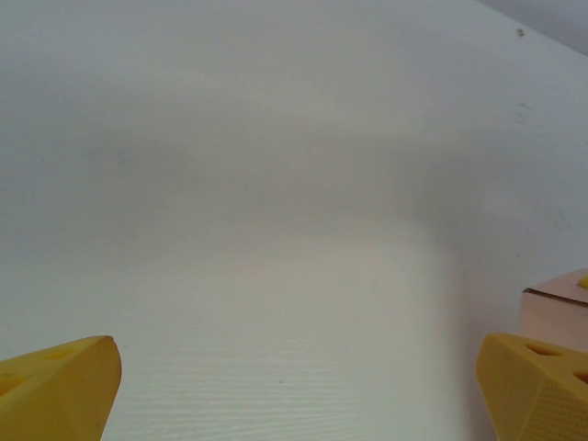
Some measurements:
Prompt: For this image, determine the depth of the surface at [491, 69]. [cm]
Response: 41.0 cm

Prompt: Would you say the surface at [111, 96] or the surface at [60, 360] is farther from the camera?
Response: the surface at [111, 96]

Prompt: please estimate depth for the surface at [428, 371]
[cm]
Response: 26.0 cm

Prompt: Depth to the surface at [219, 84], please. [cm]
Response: 25.2 cm

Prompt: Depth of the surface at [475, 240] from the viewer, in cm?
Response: 32.0 cm

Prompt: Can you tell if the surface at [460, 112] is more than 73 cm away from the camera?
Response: no

